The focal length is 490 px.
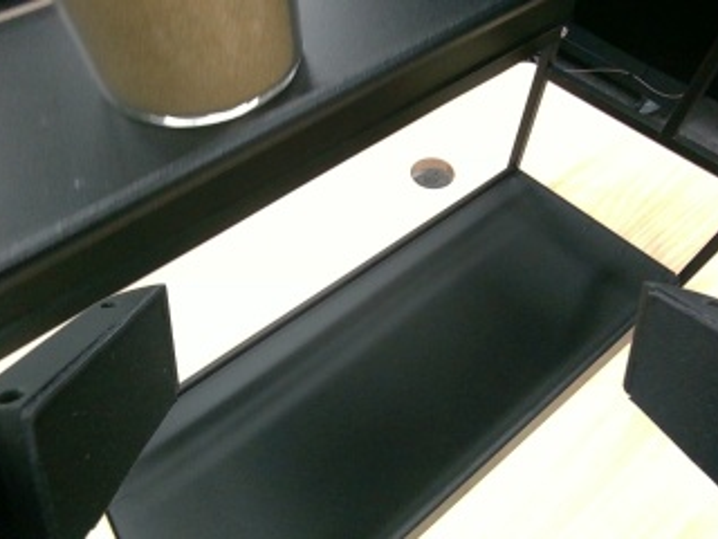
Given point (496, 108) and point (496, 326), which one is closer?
point (496, 326)

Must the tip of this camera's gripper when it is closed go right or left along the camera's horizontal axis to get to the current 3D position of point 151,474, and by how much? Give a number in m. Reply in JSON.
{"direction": "left", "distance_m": 0.161}

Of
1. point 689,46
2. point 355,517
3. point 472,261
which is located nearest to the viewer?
point 355,517

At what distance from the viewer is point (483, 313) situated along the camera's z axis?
426 millimetres

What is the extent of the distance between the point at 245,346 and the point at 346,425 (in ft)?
0.356

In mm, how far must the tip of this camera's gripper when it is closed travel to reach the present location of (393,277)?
340

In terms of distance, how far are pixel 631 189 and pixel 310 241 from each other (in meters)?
0.346

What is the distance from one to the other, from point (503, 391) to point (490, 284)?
10.3cm

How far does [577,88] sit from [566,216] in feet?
0.407

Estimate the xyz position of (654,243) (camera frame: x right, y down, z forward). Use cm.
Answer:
(28.9, -2.5, 47.8)

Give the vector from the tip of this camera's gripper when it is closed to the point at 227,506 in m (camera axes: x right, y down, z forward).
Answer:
(-0.100, 0.159, 0.226)

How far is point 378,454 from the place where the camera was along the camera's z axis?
358 mm

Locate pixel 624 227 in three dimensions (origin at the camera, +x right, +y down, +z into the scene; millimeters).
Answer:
(266, -42, 490)

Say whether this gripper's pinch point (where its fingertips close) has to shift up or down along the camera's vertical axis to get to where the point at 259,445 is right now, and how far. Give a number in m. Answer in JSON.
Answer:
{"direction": "down", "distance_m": 0.125}

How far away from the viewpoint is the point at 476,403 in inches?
14.88

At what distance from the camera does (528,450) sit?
1.224ft

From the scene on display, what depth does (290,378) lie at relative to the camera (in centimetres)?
39.6

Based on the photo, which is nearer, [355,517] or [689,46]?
[355,517]

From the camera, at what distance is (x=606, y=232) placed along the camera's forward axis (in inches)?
18.75

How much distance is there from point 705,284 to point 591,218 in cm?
11.6

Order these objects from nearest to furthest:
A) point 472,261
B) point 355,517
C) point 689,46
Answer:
point 355,517
point 472,261
point 689,46

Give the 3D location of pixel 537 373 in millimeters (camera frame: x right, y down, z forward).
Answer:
(143, 84, 391)

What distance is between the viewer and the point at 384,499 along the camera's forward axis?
13.37 inches

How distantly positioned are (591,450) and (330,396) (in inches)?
7.99

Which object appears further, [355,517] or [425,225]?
[425,225]

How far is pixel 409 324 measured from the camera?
0.423m

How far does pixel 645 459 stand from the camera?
0.366 meters
